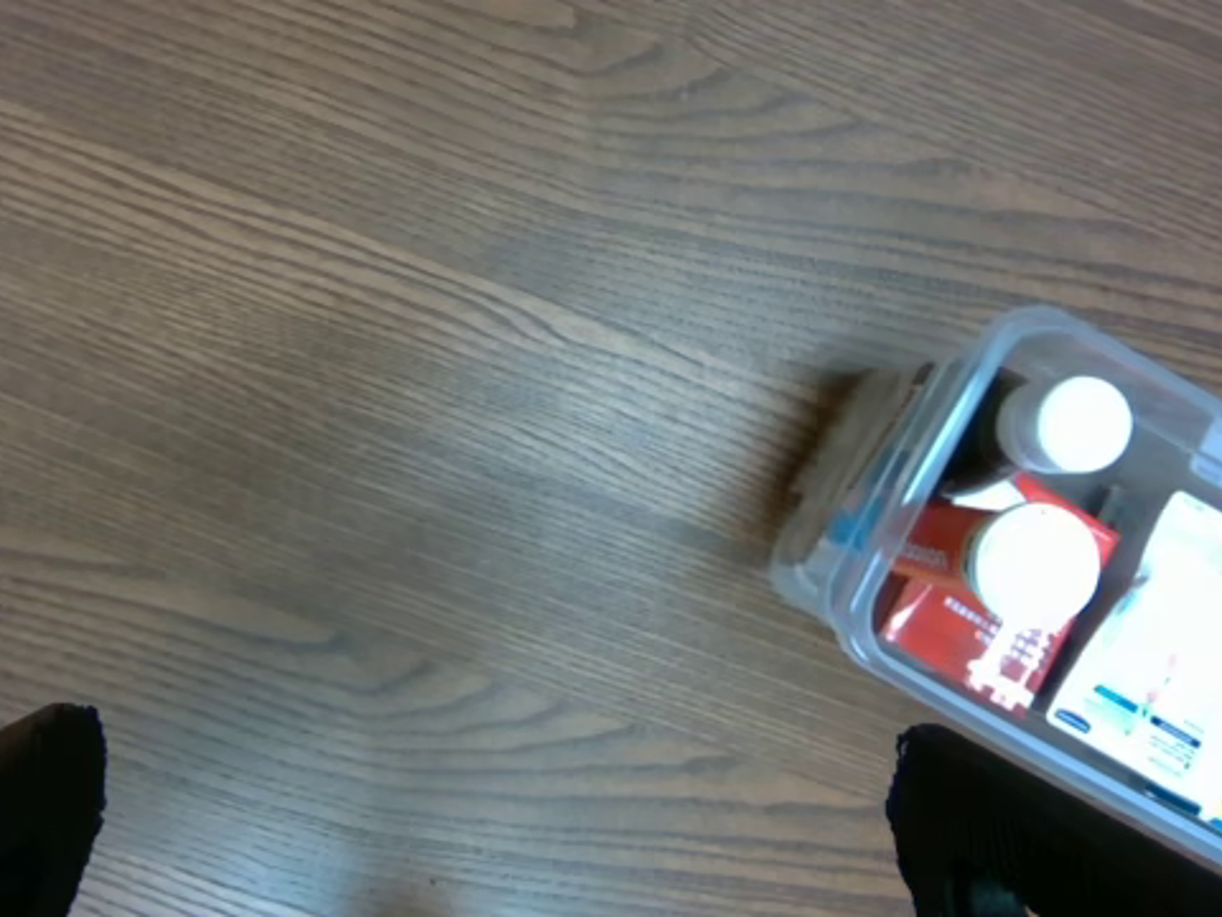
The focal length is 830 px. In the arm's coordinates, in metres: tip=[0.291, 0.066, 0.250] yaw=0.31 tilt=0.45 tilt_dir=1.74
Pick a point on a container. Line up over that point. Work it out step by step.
Container: pixel (1207, 457)
Going straight down, the gripper lands at: (448, 533)
Error right in the image ≈ 0.283 m
Error up in the image ≈ 0.037 m
Image right, in the arm's axes = (cos(yaw), sin(yaw)) = (cos(0.31), sin(0.31)) = (0.952, 0.305)
Image up, in the arm's axes = (-sin(yaw), cos(yaw)) = (-0.305, 0.952)
Move = error right · image right + error up · image up = 0.283 · (0.952, 0.305) + 0.037 · (-0.305, 0.952) = (0.258, 0.122) m
Target = tip + move = (0.291, 0.066) + (0.258, 0.122) = (0.549, 0.188) m
Distance to move = √(0.258² + 0.122²) = 0.285 m
Lined up before moving (within 0.02 m)? 0.285 ≥ 0.02, so no
